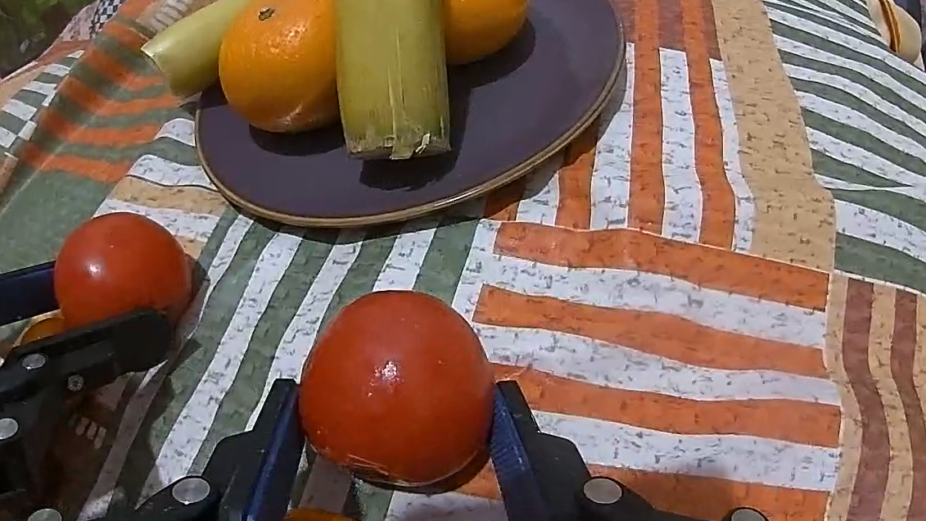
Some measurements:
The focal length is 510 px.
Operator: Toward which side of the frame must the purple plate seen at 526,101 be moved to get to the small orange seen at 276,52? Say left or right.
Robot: Left.
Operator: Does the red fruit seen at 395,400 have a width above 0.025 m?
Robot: Yes.
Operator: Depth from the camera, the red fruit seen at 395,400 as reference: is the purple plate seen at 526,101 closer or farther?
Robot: Farther.
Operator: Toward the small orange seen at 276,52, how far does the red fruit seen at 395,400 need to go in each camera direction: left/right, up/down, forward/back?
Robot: 0.043 m left, 0.106 m up, 0.076 m forward.
